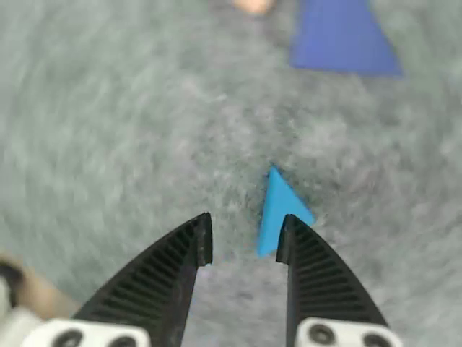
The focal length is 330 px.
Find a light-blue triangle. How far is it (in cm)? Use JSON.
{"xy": [283, 202], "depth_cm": 15.5}
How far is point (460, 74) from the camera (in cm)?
14.4
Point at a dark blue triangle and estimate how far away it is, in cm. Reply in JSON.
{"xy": [341, 37], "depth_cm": 13.0}
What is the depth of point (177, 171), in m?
0.152
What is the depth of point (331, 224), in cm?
16.8
